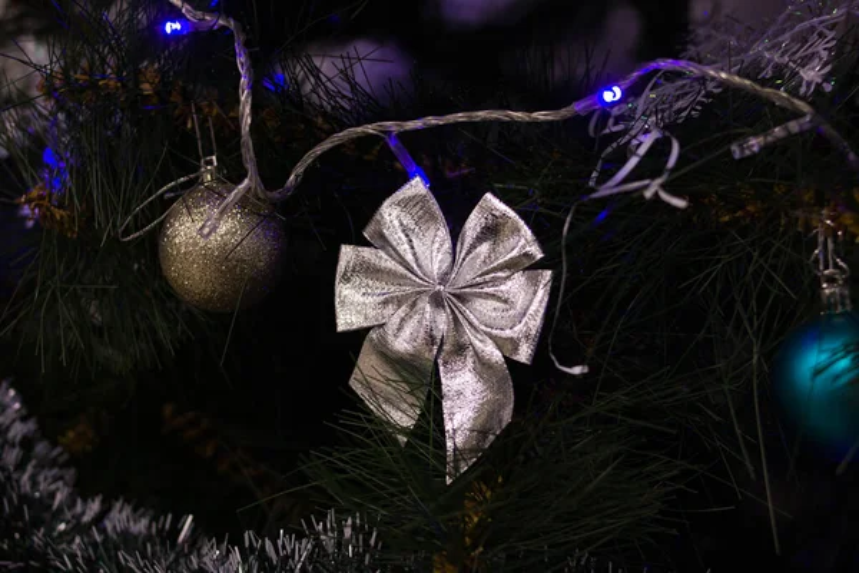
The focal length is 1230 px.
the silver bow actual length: 4 inches
